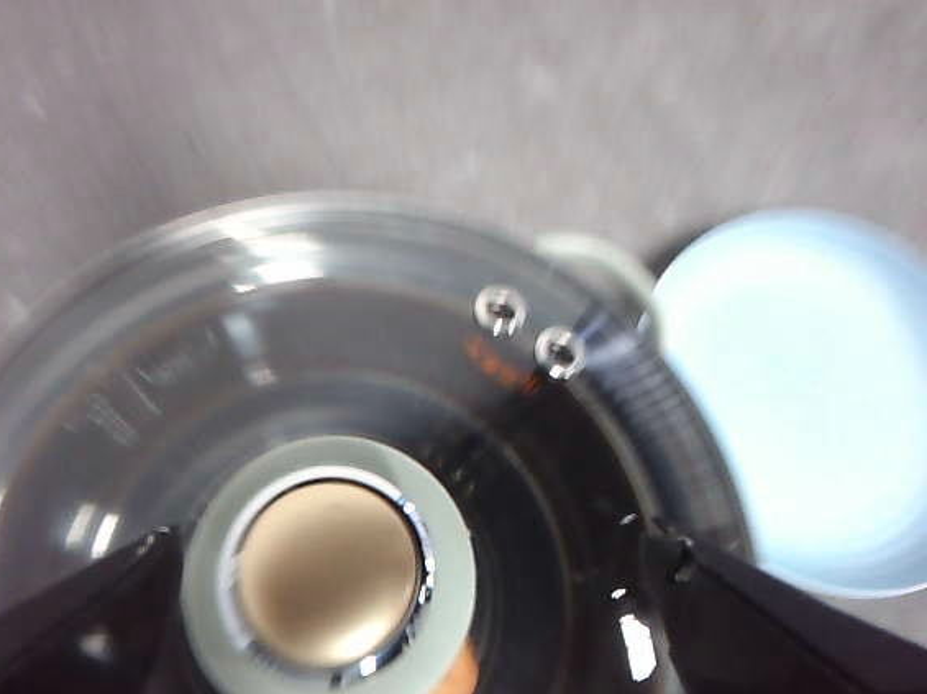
Question: Depth reading at the knob, in mm?
Answer: 162 millimeters

Question: What's the minimum gripper opening that fits around the knob, in mm?
Answer: 40 millimeters

